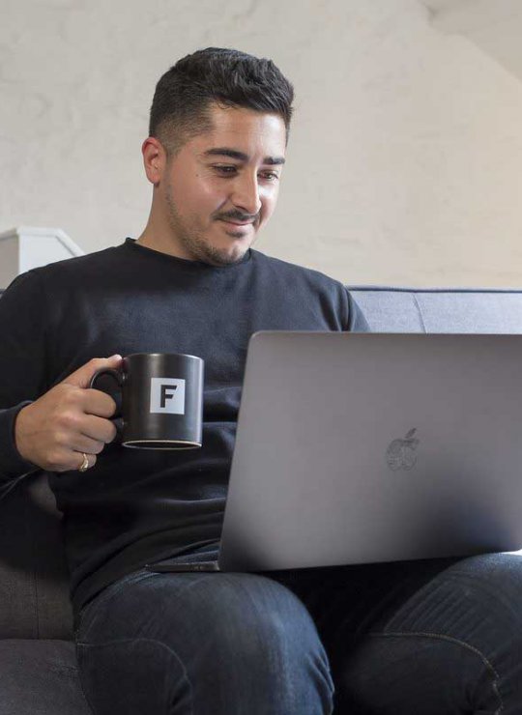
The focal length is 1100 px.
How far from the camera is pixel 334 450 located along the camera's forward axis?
1.03m

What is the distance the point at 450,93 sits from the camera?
381cm

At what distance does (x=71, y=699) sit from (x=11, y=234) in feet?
4.34

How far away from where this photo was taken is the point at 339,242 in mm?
3678

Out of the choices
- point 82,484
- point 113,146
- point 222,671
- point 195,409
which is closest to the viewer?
point 222,671

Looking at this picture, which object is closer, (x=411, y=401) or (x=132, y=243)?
(x=411, y=401)

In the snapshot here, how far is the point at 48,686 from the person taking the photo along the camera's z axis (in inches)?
48.5

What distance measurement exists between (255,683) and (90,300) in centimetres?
65

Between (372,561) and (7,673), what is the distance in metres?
0.44

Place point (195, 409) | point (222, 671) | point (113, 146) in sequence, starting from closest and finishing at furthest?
point (222, 671), point (195, 409), point (113, 146)

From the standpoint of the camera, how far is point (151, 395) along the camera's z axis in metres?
1.12

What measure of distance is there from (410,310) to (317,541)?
82cm

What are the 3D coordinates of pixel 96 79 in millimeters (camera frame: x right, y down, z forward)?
(-501, -845, 3350)

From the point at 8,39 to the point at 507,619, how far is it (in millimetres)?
2654

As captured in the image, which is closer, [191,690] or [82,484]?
[191,690]

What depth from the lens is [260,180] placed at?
1563 mm

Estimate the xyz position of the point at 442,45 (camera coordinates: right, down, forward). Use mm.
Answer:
(632, -1086, 3838)

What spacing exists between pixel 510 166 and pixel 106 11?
1469 millimetres

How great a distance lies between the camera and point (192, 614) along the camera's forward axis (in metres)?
1.02

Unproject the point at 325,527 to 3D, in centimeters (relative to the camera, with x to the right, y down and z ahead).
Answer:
(6, 16, 107)

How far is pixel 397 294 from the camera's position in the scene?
184cm

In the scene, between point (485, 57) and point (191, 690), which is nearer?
point (191, 690)

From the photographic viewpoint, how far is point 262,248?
3553mm
